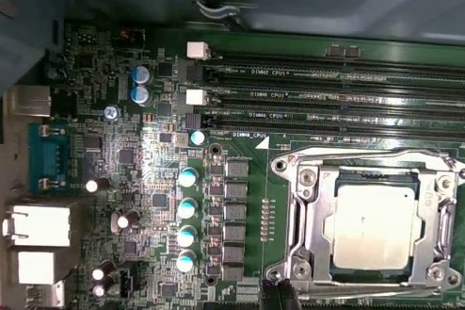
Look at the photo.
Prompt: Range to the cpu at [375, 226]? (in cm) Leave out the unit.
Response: 18.5

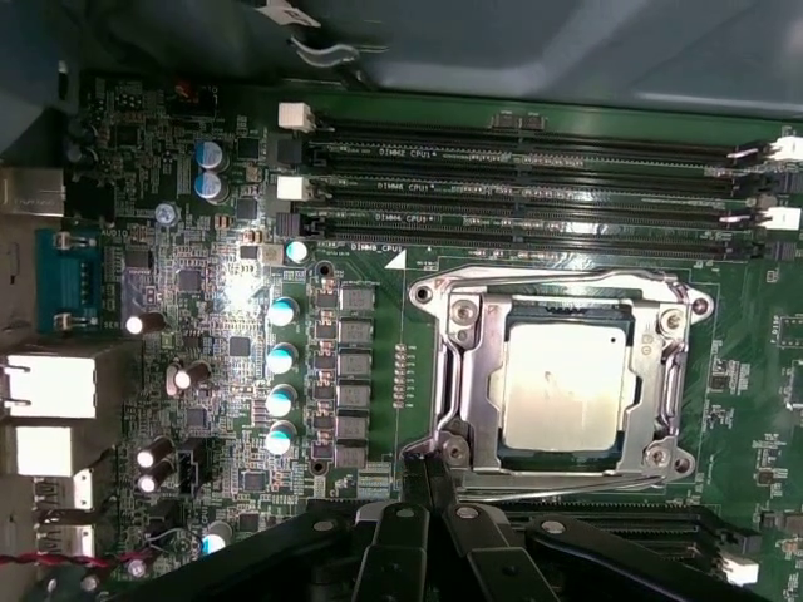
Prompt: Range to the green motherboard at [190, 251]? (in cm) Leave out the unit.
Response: 16.0

